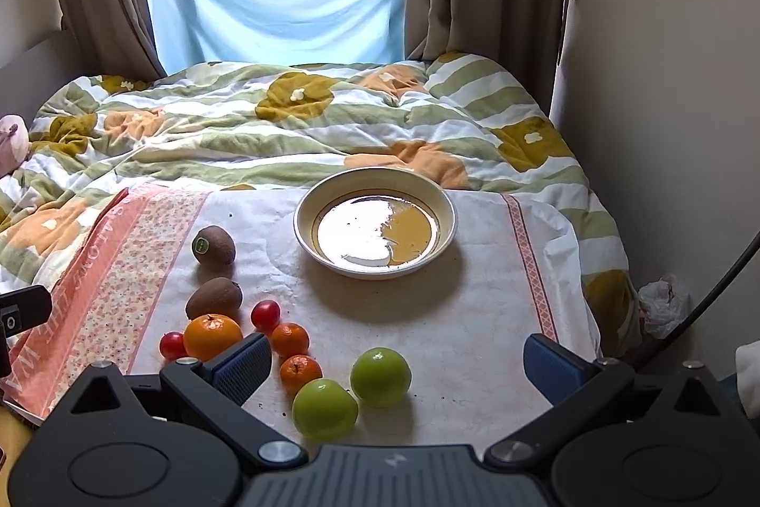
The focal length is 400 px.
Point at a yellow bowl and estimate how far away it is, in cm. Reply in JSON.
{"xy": [401, 184], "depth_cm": 54.9}
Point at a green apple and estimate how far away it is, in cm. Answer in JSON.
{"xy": [381, 375], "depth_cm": 32.1}
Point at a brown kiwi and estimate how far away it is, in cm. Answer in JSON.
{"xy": [219, 296], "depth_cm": 38.8}
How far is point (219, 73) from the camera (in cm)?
125.6
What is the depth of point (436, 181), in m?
0.871
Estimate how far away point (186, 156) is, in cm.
96.0
